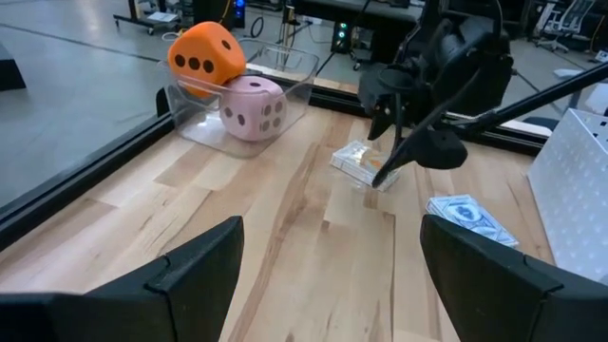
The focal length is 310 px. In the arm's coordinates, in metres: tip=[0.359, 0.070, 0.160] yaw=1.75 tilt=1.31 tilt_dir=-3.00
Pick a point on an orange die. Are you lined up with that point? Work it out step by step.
Orange die: pixel (204, 59)
Spot straight below the gripper: below the picture
Gap right in the picture ≈ -0.146 m
Gap up in the picture ≈ 0.358 m
Picture right, in the arm's axes = (cos(yaw), sin(yaw)) = (cos(1.75), sin(1.75)) = (-0.178, 0.984)
Picture up, in the arm's axes = (-sin(yaw), cos(yaw)) = (-0.984, -0.178)
Move = gap right * picture right + gap up * picture up = -0.146 * (-0.178, 0.984) + 0.358 * (-0.984, -0.178) = (-0.326, -0.207) m
Target = tip + move = (0.359, 0.070) + (-0.326, -0.207) = (0.033, -0.137) m
Length of the move = sqrt((-0.326)^2 + (-0.207)^2) = 0.386 m
Lined up (within 0.02 m)? 0.386 >= 0.02, so no
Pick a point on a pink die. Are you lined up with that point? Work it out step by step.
Pink die: pixel (254, 106)
Spot straight below the gripper: below the picture
Gap right in the picture ≈ -0.073 m
Gap up in the picture ≈ 0.331 m
Picture right, in the arm's axes = (cos(yaw), sin(yaw)) = (cos(1.75), sin(1.75)) = (-0.178, 0.984)
Picture up, in the arm's axes = (-sin(yaw), cos(yaw)) = (-0.984, -0.178)
Move = gap right * picture right + gap up * picture up = -0.073 * (-0.178, 0.984) + 0.331 * (-0.984, -0.178) = (-0.313, -0.131) m
Target = tip + move = (0.359, 0.070) + (-0.313, -0.131) = (0.046, -0.061) m
Length of the move = sqrt((-0.313)^2 + (-0.131)^2) = 0.339 m
Lined up (within 0.02 m)? 0.339 >= 0.02, so no
